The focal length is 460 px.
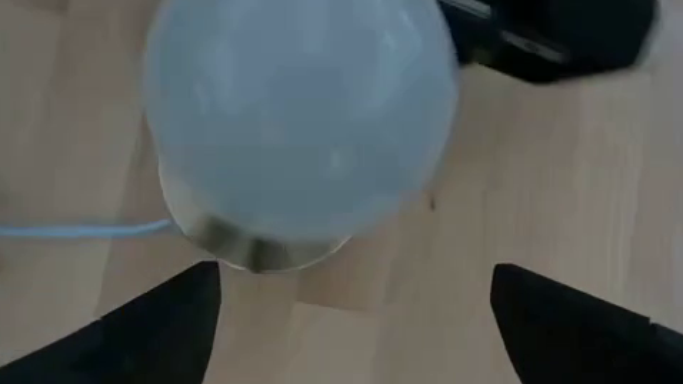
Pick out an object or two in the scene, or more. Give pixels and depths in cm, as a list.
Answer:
- bulb (300,96): 8.4 cm

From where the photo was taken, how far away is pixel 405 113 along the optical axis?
90mm

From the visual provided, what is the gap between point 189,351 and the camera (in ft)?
0.277

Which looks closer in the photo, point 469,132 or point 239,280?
point 239,280

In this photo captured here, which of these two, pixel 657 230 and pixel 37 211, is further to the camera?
pixel 657 230

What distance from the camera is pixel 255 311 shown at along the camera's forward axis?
21.3cm

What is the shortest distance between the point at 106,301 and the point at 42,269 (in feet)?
0.103

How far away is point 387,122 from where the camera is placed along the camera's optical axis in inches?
3.48

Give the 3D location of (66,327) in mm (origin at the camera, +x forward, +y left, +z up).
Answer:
(196, 122, -60)

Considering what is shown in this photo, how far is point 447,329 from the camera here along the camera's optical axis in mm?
231

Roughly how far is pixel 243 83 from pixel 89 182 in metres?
0.155

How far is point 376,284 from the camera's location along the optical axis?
0.226 m

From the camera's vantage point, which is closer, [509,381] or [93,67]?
[93,67]

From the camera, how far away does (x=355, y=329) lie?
8.74 inches

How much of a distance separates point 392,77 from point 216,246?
148 millimetres

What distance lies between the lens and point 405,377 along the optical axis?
8.84 inches

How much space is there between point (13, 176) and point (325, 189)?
17.9 centimetres

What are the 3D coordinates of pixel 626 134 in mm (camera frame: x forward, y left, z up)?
(262, -155, 31)
